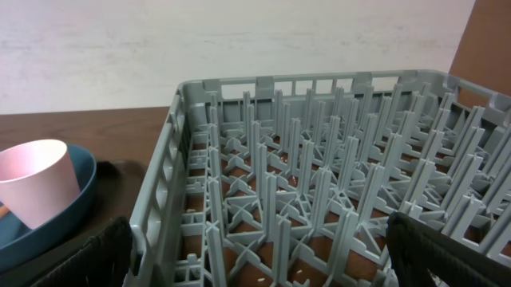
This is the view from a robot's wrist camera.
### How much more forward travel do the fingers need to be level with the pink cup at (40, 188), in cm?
13.8 cm.

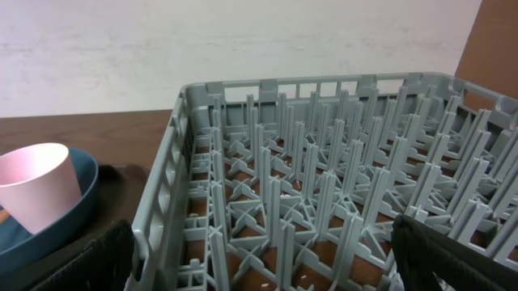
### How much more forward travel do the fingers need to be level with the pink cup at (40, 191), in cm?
13.8 cm.

